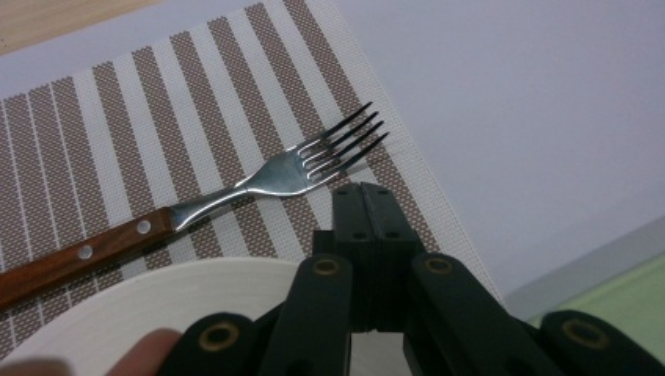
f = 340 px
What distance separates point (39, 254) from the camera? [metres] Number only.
0.160

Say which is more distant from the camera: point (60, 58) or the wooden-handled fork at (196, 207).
point (60, 58)

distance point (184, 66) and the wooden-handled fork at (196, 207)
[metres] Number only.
0.088

